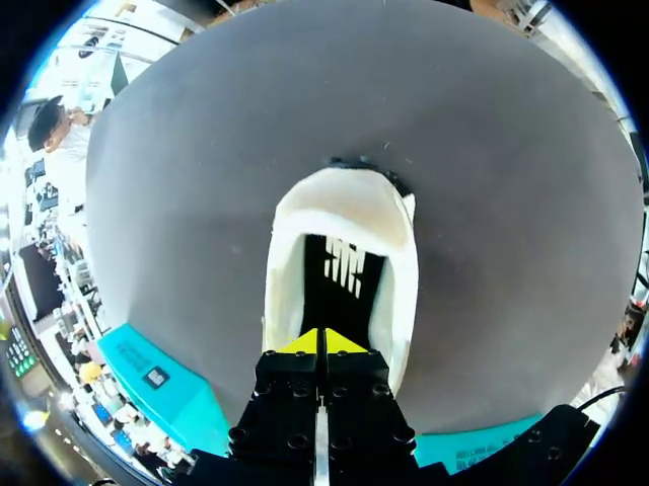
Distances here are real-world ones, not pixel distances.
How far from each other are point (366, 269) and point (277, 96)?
0.184 m

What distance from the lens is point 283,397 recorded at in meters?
0.060

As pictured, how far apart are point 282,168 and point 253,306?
0.516 ft

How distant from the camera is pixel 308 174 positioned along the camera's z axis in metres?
0.184

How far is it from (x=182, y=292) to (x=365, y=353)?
30.0 cm

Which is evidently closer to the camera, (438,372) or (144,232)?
(438,372)

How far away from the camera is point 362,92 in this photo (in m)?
0.153

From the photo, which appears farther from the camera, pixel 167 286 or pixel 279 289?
pixel 167 286

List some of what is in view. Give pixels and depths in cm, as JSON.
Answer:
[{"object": "dark insole", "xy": [340, 272], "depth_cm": 15.2}]

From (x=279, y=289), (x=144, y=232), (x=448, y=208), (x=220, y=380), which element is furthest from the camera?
(x=220, y=380)

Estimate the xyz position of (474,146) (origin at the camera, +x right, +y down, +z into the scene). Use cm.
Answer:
(13.5, -9.1, 14.0)

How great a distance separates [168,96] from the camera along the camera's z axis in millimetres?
201

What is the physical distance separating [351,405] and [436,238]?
15.7cm

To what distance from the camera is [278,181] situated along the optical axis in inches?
7.59

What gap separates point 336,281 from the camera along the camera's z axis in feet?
0.503

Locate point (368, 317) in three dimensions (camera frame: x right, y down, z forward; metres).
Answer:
(0.034, 0.051, 0.149)

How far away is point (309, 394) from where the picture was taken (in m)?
0.062

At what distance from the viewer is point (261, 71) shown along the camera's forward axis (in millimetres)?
167
